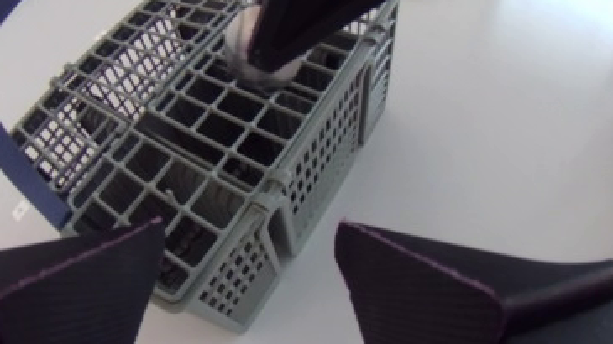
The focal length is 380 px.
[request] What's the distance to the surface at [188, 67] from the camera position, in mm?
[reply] Approx. 179 mm
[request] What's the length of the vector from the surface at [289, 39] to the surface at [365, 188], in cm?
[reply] Approx. 17.8 cm
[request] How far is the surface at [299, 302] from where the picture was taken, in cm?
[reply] Approx. 23.4 cm
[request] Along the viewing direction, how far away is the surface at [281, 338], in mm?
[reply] Approx. 223 mm
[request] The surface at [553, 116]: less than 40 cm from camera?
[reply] Yes
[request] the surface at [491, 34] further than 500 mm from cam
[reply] No
